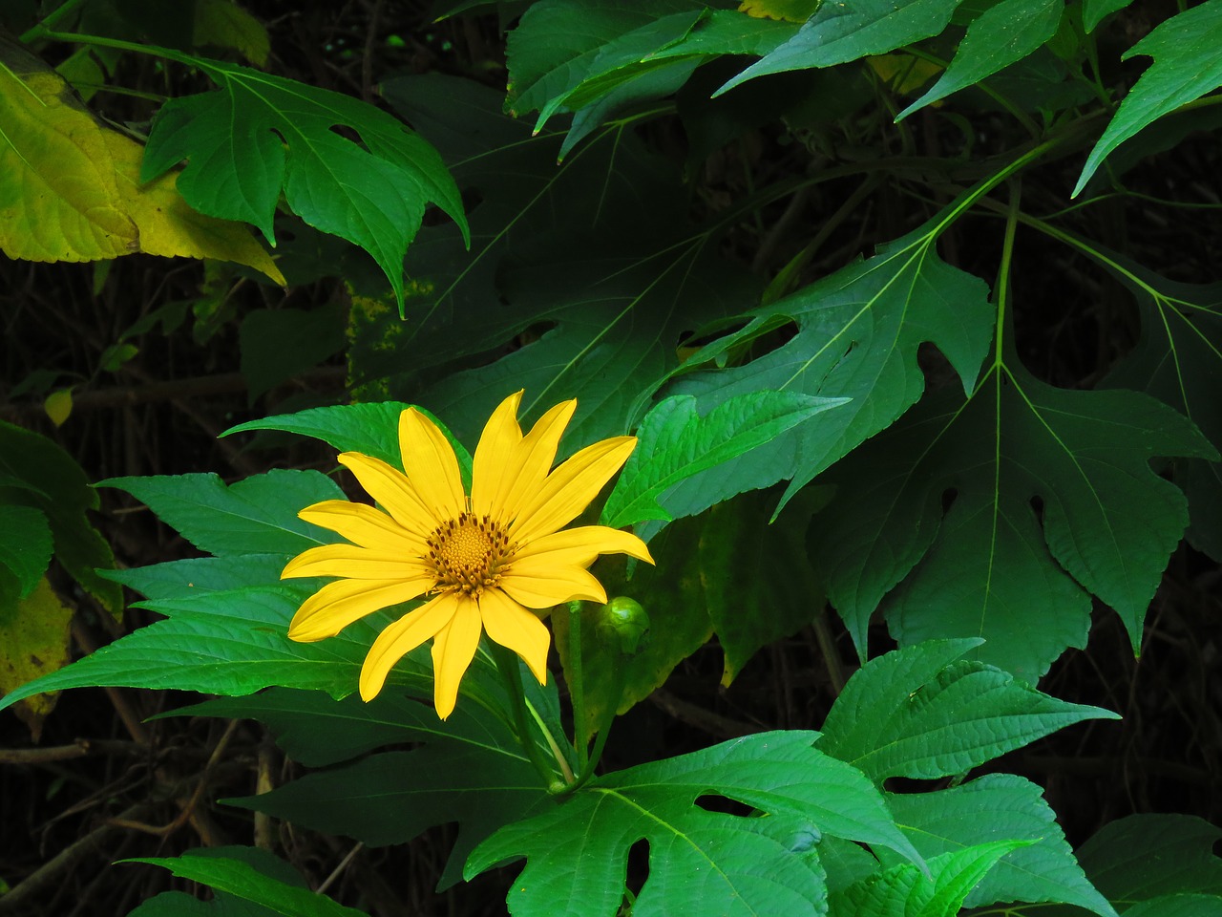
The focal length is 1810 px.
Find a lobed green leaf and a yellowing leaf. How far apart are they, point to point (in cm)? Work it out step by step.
Lobed green leaf: pixel (938, 714), depth ≈ 53.9 cm
Yellowing leaf: pixel (179, 218), depth ≈ 66.3 cm
Offset across the image ≈ 30.4 cm
Depth offset = 66.3 - 53.9 = 12.4 cm
Straight-line distance = √(offset across the image² + depth offset²) = √(30.4² + 12.4²) = 32.8 cm
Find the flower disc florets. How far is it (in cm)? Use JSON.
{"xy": [468, 553], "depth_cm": 53.9}
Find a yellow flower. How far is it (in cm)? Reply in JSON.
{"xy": [461, 545], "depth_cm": 54.0}
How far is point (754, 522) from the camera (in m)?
0.701
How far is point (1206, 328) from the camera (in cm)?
68.1
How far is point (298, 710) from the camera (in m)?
0.580
